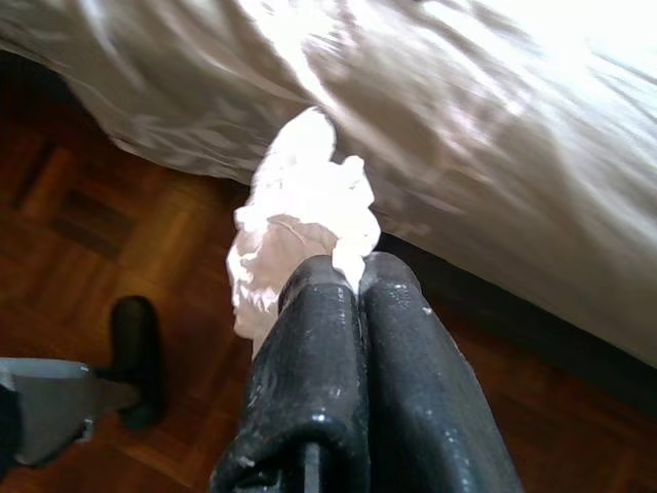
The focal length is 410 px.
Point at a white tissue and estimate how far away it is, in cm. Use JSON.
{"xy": [306, 210], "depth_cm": 11.3}
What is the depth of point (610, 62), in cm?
25.6
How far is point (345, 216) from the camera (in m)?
0.109
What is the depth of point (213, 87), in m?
0.329
